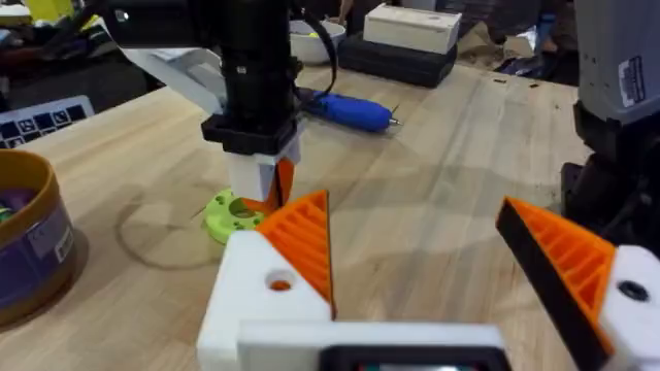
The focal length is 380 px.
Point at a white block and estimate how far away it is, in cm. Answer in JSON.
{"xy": [414, 29], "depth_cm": 77.6}
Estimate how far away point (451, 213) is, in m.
0.451
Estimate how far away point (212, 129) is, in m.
0.301
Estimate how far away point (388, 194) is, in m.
0.476
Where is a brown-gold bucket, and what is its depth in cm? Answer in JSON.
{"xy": [37, 258], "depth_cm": 29.6}
